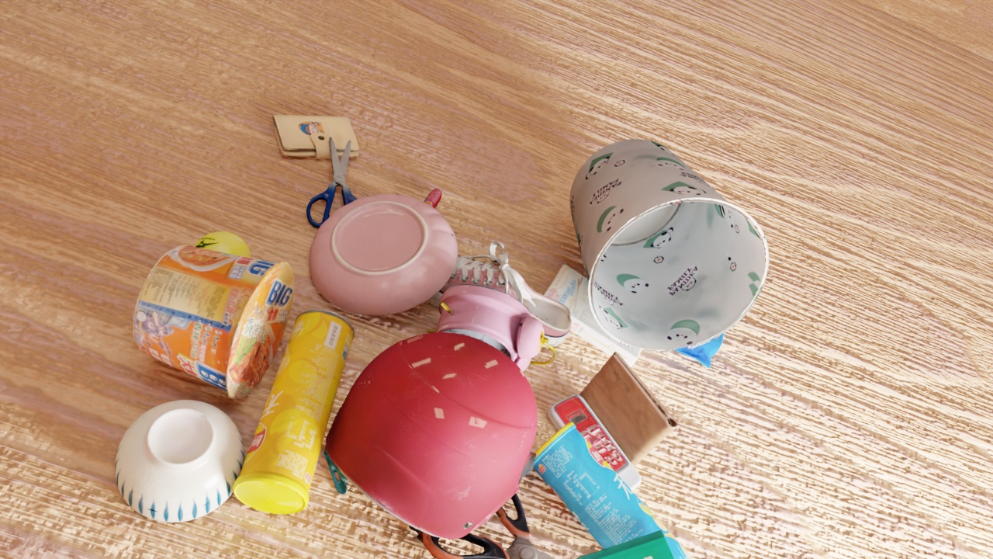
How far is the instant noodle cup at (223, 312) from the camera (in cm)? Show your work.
Edge pixels: (138, 296), (282, 337)
Real size ≈ 15.7 cm
Apparent size = sqrt((282 - 138)^2 + (337 - 296)^2) = 150 px
Focal length ≈ 710 px
Distance = focal length * real size / apparent size = 710 * 15.7 / 150 = 74.3 cm
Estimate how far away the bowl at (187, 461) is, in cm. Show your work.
Edge pixels: (115, 458), (244, 458)
Real size ≈ 12.3 cm
Apparent size = 244 - 115 = 129 px
Distance = focal length * real size / apparent size = 710 * 12.3 / 129 = 67.7 cm
